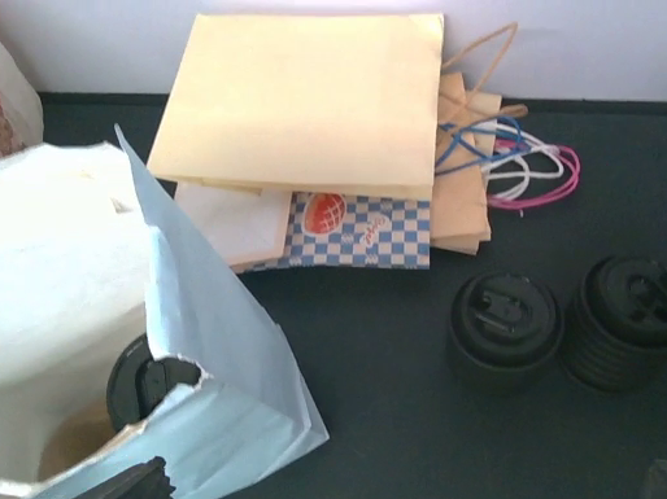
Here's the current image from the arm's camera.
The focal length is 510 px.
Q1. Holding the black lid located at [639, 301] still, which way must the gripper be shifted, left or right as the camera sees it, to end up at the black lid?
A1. Right

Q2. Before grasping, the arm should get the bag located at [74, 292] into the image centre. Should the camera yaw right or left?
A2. Left

